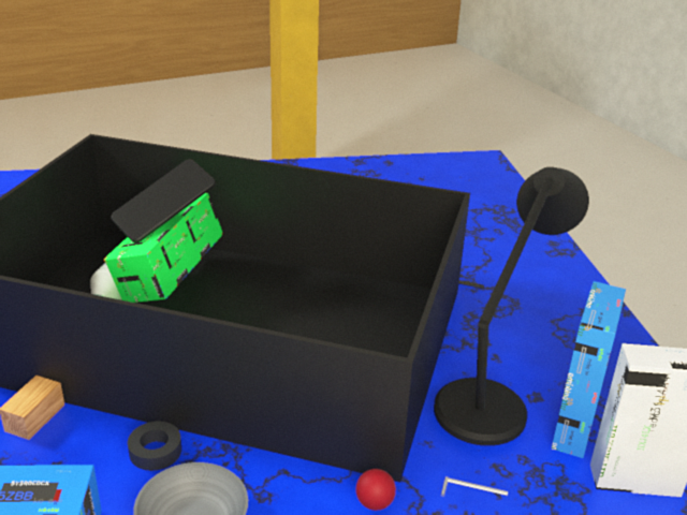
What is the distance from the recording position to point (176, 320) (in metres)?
0.885

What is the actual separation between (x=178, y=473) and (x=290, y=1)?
1758mm

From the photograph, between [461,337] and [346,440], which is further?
[461,337]

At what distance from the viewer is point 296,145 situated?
258.6 centimetres

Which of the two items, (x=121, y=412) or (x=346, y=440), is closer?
(x=346, y=440)

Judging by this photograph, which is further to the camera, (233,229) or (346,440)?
(233,229)

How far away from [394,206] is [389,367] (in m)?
0.403

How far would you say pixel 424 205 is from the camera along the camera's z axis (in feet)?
3.862

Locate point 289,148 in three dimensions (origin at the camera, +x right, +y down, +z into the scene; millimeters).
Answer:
(-171, -345, 2588)

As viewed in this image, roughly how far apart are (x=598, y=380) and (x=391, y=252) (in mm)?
421

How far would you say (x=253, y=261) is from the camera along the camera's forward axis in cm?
129.4

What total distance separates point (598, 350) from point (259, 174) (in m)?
0.577

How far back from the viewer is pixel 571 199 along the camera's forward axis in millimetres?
1091

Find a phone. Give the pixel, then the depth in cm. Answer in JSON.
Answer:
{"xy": [162, 201], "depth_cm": 113.9}

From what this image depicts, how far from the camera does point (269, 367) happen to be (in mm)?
881

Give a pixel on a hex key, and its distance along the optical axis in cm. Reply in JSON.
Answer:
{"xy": [469, 485], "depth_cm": 90.9}

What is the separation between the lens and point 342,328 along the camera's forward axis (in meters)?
1.150

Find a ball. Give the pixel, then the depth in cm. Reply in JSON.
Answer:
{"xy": [376, 489], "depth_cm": 85.4}

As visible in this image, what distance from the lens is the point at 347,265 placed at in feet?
4.155

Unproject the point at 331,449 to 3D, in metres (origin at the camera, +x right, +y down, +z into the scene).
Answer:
(-0.014, 0.215, 0.917)

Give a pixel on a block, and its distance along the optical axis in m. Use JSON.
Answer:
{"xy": [31, 407], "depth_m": 0.946}
